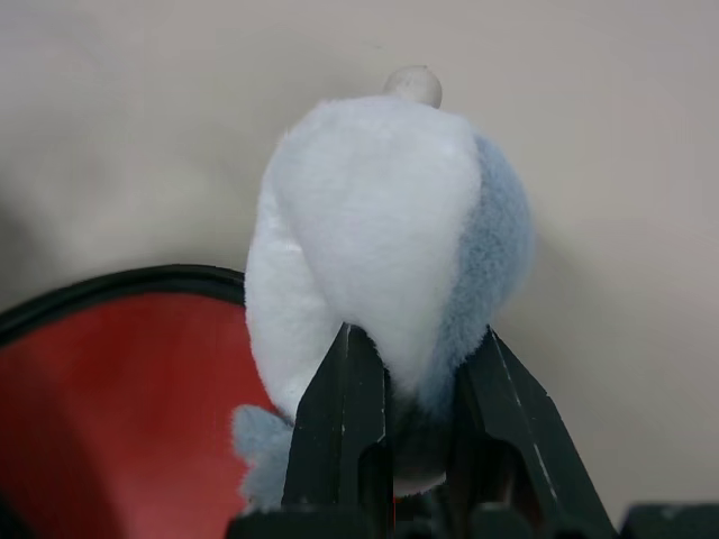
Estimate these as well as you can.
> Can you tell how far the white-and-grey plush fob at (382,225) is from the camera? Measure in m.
The camera is 0.067 meters from the white-and-grey plush fob at (382,225).
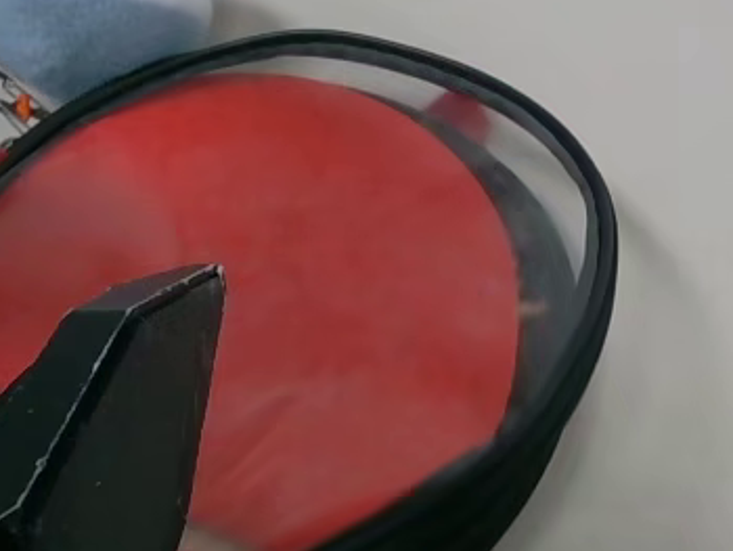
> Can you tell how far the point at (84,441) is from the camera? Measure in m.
The camera is 0.067 meters from the point at (84,441).
